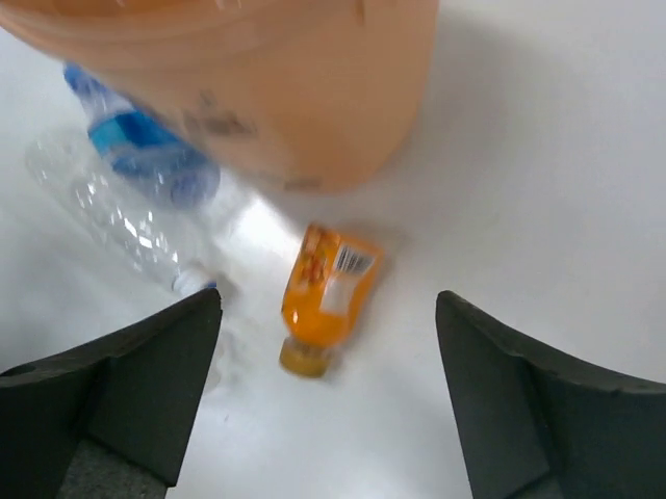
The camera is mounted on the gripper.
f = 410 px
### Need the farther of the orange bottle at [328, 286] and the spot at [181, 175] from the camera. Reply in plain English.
Of the orange bottle at [328, 286] and the spot at [181, 175], the one farther from the camera is the spot at [181, 175].

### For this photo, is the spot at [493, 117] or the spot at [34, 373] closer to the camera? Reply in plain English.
Comparing the spot at [493, 117] and the spot at [34, 373], the smaller distance from the camera belongs to the spot at [34, 373].

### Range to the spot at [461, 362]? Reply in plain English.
The camera sees the spot at [461, 362] at a depth of 4.7 inches.

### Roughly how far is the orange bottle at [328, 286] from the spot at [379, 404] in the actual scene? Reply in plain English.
A straight line from the orange bottle at [328, 286] to the spot at [379, 404] would be 4.6 inches long.

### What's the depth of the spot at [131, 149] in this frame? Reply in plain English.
The camera sees the spot at [131, 149] at a depth of 13.5 inches.

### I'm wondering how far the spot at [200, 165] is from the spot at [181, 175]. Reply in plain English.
Between the spot at [181, 175] and the spot at [200, 165], the distance is 0.9 inches.

